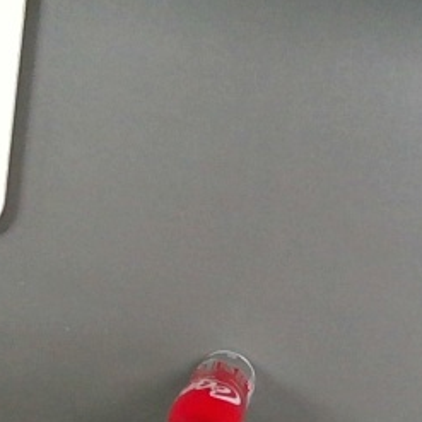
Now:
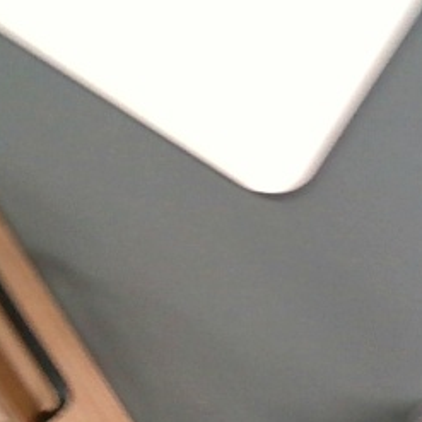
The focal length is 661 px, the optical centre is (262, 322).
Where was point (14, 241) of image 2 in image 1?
out of view
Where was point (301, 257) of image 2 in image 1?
[35, 275]
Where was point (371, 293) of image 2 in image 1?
[106, 282]
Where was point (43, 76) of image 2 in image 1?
out of view
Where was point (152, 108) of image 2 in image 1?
out of view
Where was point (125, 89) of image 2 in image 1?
out of view
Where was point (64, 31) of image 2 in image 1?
out of view
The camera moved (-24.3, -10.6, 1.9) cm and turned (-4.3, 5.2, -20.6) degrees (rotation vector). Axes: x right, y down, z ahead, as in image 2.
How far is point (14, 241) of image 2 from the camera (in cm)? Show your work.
In image 1: out of view, so can't triangulate
Depth by eye: about 53.8 cm
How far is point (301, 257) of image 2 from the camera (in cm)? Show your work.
In image 1: (35, 275)
Lens distortion: small
With the camera's turn undone = (35, 275) rotated by (4.3, -5.2, 20.6) degrees = (6, 131)
Parallax in x = 6 - 301 = -295 px
Pixels from centre = 6 - 262 = -256 px
Depth = (focal length * move right - pixels from centre * move ahead) / parallax = (661 * (-24.3) - (-256) * 1.9) / (-295) = (-16062.3 - (-486.4)) / (-295) = -15575.9 / (-295) = 52.8 cm
